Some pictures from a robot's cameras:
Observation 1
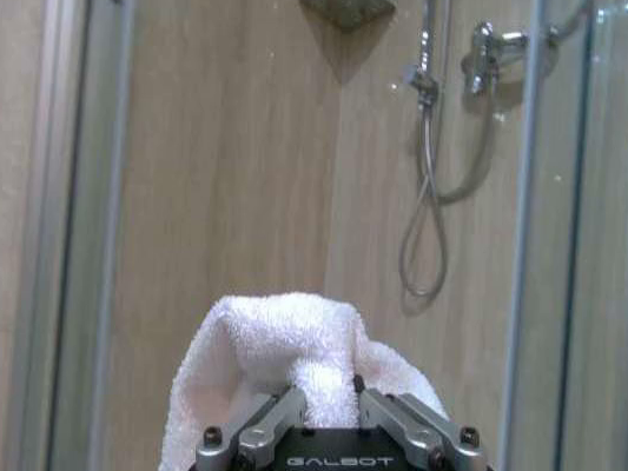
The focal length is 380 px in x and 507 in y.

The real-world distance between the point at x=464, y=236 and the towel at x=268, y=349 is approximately 85.6 cm.
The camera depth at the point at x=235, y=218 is 108.7 cm.
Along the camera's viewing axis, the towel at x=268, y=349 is 18.8 cm out.
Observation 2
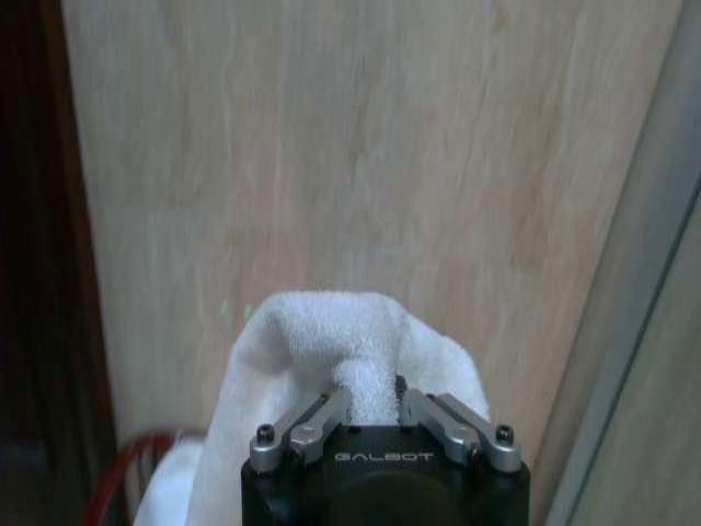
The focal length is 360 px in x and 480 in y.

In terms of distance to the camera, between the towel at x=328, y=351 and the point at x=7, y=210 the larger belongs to the point at x=7, y=210.
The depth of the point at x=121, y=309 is 37.3 cm.
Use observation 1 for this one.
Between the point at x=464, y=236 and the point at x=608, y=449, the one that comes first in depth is the point at x=608, y=449.
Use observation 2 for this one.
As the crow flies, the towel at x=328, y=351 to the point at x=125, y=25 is 28.1 cm.
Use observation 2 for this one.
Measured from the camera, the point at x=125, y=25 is 29.5 cm away.
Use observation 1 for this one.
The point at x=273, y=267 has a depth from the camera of 116.7 cm.
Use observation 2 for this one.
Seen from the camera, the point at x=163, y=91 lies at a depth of 30.9 cm.
